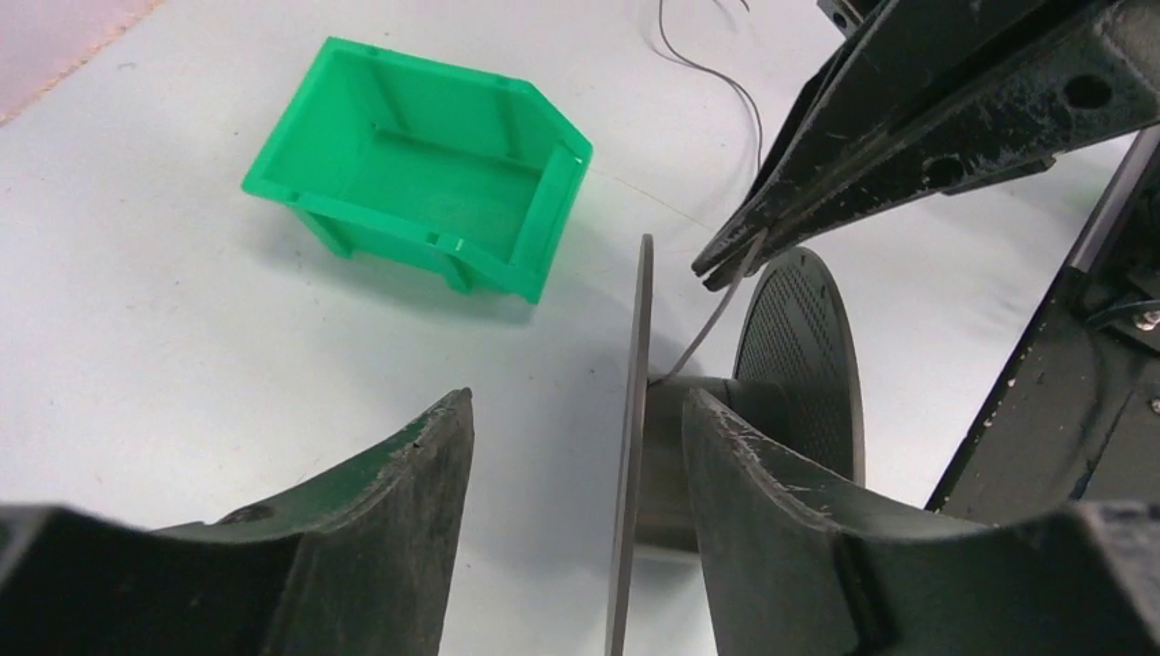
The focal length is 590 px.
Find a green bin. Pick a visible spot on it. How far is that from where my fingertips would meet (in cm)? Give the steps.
Where the fingertips would meet: pixel (577, 404), depth ≈ 14.9 cm
Green bin: pixel (424, 160), depth ≈ 43.2 cm
Ahead = object depth - fingertip depth = 43.2 - 14.9 = 28.3 cm
Right of the fingertips ≈ -11.6 cm
Down from the fingertips ≈ -14.3 cm
Distance = sqrt(ahead^2 + right^2 + down^2) = sqrt(28.3^2 + (-11.6)^2 + (-14.3)^2) = 33.8 cm
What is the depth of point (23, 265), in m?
0.418
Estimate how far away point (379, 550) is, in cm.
8.1
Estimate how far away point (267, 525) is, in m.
0.065
